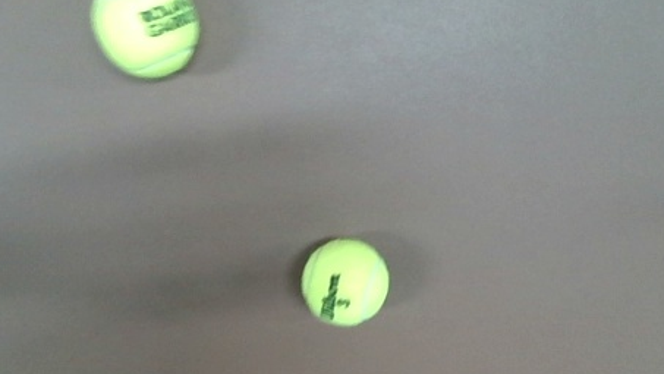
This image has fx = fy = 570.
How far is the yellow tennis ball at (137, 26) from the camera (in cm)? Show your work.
Physical size ≈ 6.8 cm
Opposite edges: (100, 46), (190, 0)
Size in the image = √((190 − 100)² + (46 − 0)²) = 101 px
Depth = focal length × physical size ÷ size in the image = 570 × 6.8 ÷ 101 = 38.4 cm
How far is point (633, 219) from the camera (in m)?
0.475
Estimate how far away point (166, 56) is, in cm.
38.5
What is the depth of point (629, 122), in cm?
44.9
